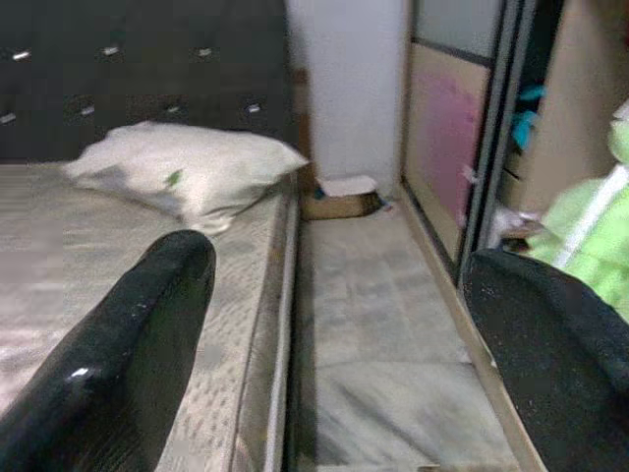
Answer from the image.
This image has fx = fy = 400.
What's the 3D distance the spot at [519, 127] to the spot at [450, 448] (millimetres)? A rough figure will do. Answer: 771 millimeters
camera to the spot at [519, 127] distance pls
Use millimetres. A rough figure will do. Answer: 998 millimeters
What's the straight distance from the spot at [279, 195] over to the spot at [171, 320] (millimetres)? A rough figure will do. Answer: 984 millimeters
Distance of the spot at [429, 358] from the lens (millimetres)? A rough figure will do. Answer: 1045 millimeters
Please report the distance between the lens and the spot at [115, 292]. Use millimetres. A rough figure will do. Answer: 70 millimeters
